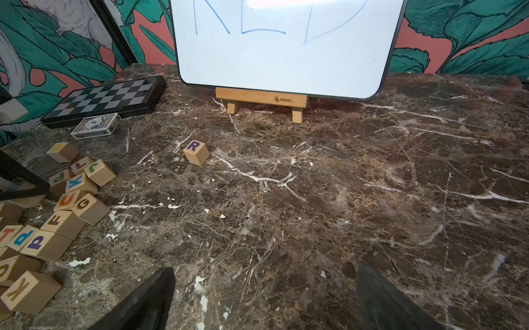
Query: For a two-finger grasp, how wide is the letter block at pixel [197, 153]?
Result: 4.0 cm.
